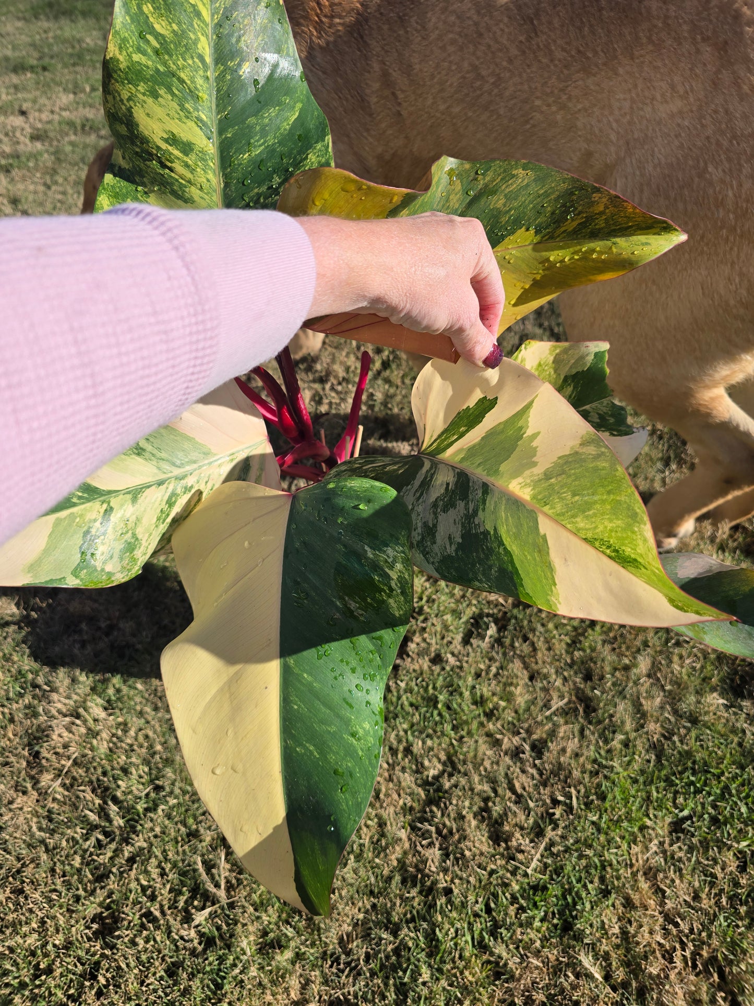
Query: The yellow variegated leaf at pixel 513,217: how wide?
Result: roughly 0.111 m
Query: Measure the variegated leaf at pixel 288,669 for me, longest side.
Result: I'd guess 0.241 m.
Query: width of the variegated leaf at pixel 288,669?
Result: About 0.136 m.
